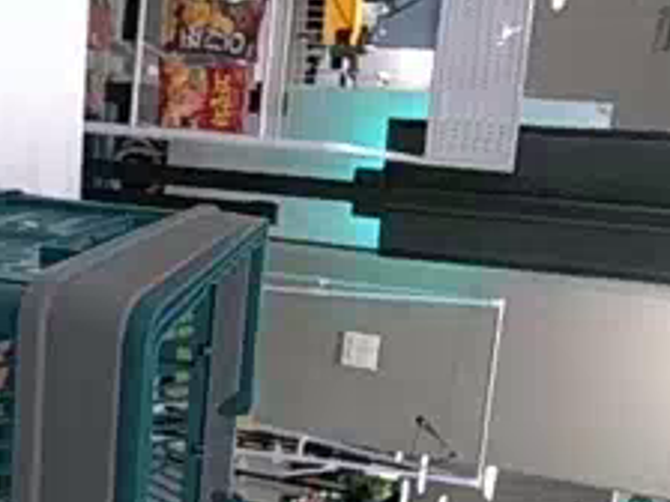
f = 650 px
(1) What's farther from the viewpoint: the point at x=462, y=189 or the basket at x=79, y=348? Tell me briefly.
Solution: The point at x=462, y=189 is farther.
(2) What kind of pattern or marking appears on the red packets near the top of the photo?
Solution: The red packets bear printed lettering and graphics in yellow and other light colours.
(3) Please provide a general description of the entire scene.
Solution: The photo shows a tilted, somewhat blurry indoor view with a teal and grey plastic basket at the left. Colourful red packets are visible behind white bars near the top, and dark horizontal structures extend towards the right. Pale grey surfaces and a white-edged frame occupy much of the remaining view.
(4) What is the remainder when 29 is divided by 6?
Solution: The remainder is five.
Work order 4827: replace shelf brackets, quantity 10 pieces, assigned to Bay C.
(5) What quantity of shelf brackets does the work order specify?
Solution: The work order specifies 10 pieces.
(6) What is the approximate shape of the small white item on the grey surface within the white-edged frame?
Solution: Roughly square
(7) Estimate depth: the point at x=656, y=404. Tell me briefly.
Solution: Around 2.35 metres.
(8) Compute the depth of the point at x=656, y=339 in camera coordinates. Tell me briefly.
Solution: That's 2.32 metres.
